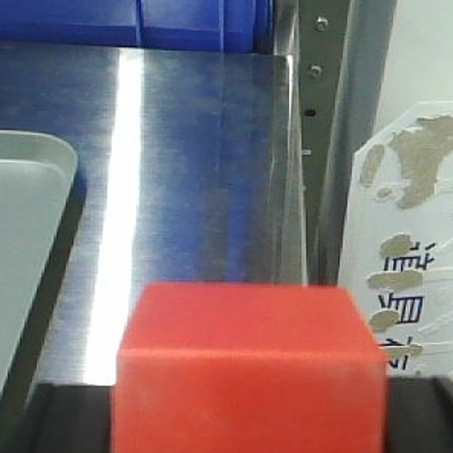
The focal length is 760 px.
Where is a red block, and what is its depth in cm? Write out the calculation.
Position in the image: (251, 386)
Opposite edges: (113, 439), (381, 446)
Span in pixels = √((381 − 113)² + (446 − 439)²) = 268 px
True span ≈ 3.3 cm
Distance from the camera = focal length × true span ÷ span in pixels = 760 × 3.3 ÷ 268 = 9.4 cm
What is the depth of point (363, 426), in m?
0.09
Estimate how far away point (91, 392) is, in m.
0.11
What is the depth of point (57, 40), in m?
0.58
